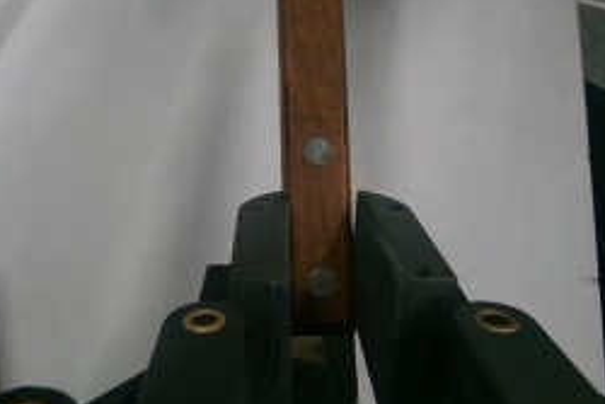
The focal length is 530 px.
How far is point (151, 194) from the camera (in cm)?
18.0
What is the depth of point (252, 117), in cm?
19.7
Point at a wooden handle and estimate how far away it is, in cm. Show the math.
Position in the image: (310, 6)
Edges: (283, 135), (348, 133)
Size in pixels = √((348 − 283)² + (135 − 133)²) = 65 px
Actual size ≈ 1.2 cm
Distance = focal length × actual size ÷ size in pixels = 530 × 1.2 ÷ 65 = 9.8 cm
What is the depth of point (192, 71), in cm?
20.3
